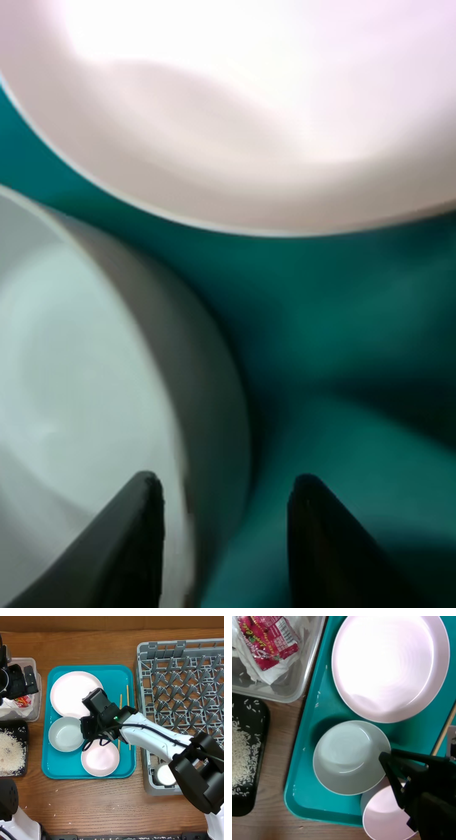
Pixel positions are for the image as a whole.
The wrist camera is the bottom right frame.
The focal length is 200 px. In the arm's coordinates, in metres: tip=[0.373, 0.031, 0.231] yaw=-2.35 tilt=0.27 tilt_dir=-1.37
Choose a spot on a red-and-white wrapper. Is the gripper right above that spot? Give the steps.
Red-and-white wrapper: at (268, 641)
Spot straight below the gripper: (296, 716)
Error right in the image ~ -0.035 m
Error up in the image ~ 0.106 m
Image right, in the arm's axes = (cos(yaw), sin(yaw)) = (cos(-2.35), sin(-2.35)) = (-0.703, -0.711)
Image up, in the arm's axes = (-sin(yaw), cos(yaw)) = (0.711, -0.703)
Move = error right * image right + error up * image up = -0.035 * (-0.703, -0.711) + 0.106 * (0.711, -0.703) = (0.100, -0.050) m
Target = tip + move = (0.373, 0.031) + (0.100, -0.050) = (0.473, -0.019) m
Length of the move = sqrt(0.100**2 + (-0.050)**2) = 0.112 m
Lined up (within 0.02 m)? 0.112 >= 0.02, so no
